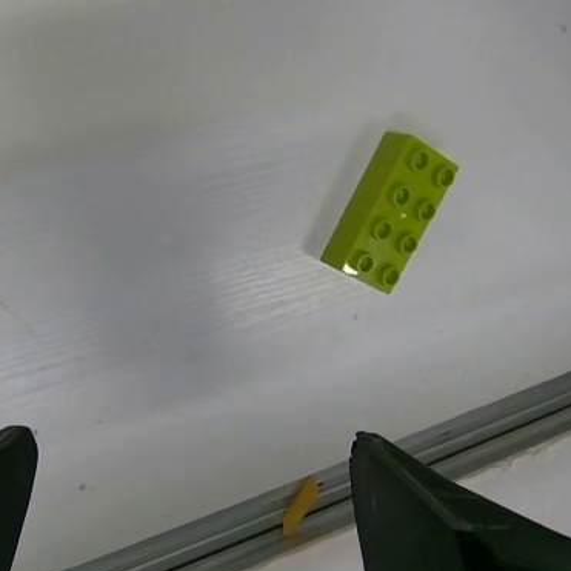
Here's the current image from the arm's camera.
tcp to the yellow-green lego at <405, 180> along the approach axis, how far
about 14.8 centimeters
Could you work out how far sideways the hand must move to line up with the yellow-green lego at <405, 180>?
right: 8.9 centimeters
